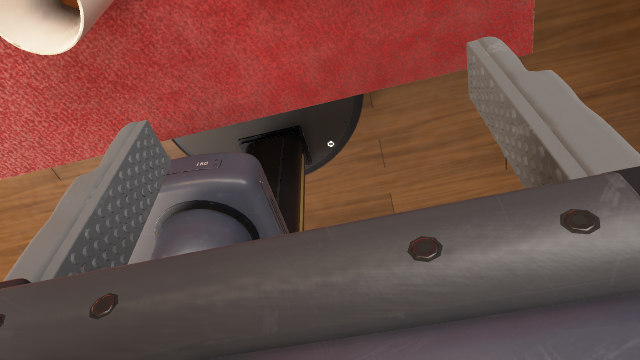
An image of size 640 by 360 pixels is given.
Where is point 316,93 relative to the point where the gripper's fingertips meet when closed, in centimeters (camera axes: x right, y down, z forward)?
(0.0, -10.1, 48.4)

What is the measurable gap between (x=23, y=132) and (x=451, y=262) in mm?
777

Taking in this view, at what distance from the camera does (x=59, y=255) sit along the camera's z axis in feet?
0.345

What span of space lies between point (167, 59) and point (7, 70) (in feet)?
0.739

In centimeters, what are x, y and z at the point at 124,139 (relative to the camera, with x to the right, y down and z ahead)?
(-6.5, -1.3, 14.6)

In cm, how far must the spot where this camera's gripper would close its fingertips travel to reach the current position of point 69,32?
42.5

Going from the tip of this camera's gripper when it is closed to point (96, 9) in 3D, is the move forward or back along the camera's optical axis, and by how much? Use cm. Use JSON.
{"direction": "forward", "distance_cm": 28.2}

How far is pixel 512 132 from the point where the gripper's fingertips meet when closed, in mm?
70

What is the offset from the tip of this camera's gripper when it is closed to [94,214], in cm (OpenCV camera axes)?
(-5.6, 3.5, -3.6)

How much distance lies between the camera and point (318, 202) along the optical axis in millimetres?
1747

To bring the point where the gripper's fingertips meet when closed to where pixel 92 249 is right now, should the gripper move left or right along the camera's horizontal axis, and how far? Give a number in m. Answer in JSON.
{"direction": "left", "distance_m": 0.054}

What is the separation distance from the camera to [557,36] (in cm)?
135.4

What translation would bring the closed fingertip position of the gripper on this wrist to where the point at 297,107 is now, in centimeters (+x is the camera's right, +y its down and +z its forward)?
(-2.9, -8.2, 49.8)

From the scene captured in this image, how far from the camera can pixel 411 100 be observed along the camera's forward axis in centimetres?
147.9

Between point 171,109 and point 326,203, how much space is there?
1145mm

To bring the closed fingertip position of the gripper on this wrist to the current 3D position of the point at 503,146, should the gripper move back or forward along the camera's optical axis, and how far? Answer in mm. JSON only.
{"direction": "back", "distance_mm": 32}

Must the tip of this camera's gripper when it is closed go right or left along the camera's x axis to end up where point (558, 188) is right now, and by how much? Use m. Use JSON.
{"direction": "right", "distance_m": 0.040}

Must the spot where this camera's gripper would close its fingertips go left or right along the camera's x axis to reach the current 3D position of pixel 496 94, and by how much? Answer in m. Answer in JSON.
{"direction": "right", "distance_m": 0.052}

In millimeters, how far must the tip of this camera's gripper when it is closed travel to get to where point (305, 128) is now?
1098

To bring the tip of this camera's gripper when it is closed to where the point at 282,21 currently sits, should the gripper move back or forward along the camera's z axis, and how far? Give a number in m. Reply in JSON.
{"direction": "forward", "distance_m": 0.421}
